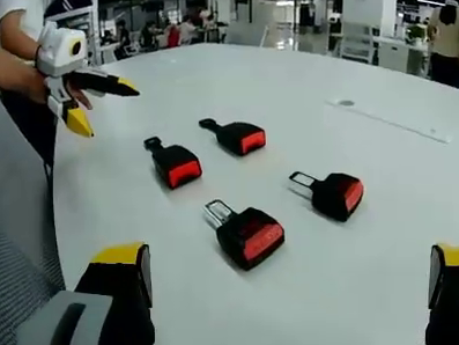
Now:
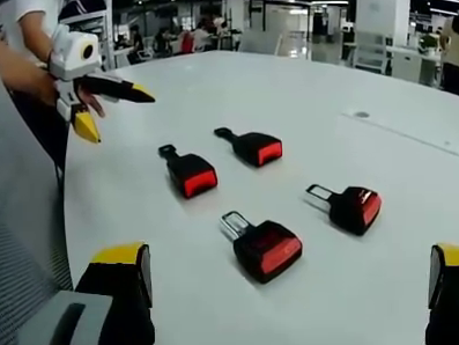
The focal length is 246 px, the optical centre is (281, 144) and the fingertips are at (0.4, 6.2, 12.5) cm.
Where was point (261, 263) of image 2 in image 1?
[243, 250]
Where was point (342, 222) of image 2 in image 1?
[325, 209]
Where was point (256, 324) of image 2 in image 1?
[240, 312]
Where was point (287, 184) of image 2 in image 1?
[270, 172]
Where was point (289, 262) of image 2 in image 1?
[272, 248]
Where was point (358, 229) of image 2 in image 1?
[342, 216]
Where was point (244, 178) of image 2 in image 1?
[228, 167]
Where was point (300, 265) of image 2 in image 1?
[282, 251]
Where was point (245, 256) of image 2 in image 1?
[230, 243]
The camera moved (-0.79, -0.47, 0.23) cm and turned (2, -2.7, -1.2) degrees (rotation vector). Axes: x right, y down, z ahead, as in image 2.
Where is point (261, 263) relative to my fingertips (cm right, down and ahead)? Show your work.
Match in image 1: (243, 250)
Lens distortion: too large to triangulate
Depth by eye ≈ 19.1 cm
Right of the camera ≈ -1.7 cm
Down from the camera ≈ 10.1 cm
From the fingertips = (right, down, depth) - fingertips = (-1.7, 10.1, 19.1) - (0.4, 6.2, 12.5) = (-2.1, 3.9, 6.6) cm
Between the fingers? no
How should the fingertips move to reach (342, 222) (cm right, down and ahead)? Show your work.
Match in image 1: (325, 209)
Lens distortion: small
Corrected for the turn = (325, 209) rotated by (-2, 2.7, 1.2) degrees = (336, 220)
Disparity in x = 336 - 342 = -6 px, too small to triangulate
Depth by eye ≈ 25.7 cm
Right of the camera ≈ 6.8 cm
Down from the camera ≈ 8.7 cm
From the fingertips = (right, down, depth) - fingertips = (6.8, 8.7, 25.7) - (0.4, 6.2, 12.5) = (6.4, 2.5, 13.2) cm
Between the fingers? no
